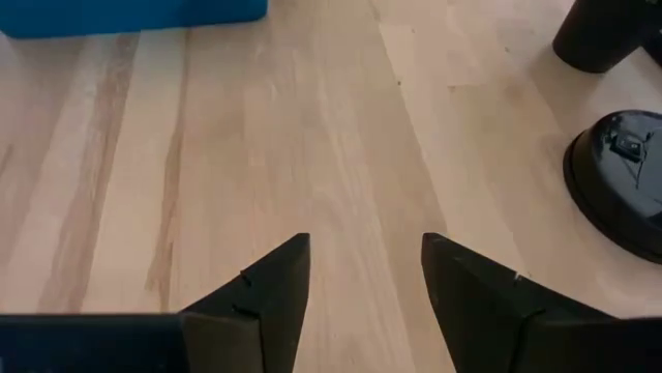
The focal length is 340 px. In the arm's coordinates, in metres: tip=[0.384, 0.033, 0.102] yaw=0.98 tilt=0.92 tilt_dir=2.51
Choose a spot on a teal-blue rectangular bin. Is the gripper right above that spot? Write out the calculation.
Teal-blue rectangular bin: at (33, 19)
Spot straight below the gripper: (340, 314)
Offset right in the picture ≈ -0.259 m
Offset up in the picture ≈ 0.225 m
Picture right, in the arm's axes = (cos(yaw), sin(yaw)) = (cos(0.98), sin(0.98)) = (0.557, 0.830)
Picture up, in the arm's axes = (-sin(yaw), cos(yaw)) = (-0.830, 0.557)
Move = offset right · picture right + offset up · picture up = -0.259 · (0.557, 0.830) + 0.225 · (-0.830, 0.557) = (-0.331, -0.090) m
Goal = tip + move = (0.384, 0.033) + (-0.331, -0.090) = (0.053, -0.057) m
Length of the move = √((-0.331)² + (-0.090)²) = 0.343 m
Lined up (within 0.02 m)? 0.343 ≥ 0.02, so no
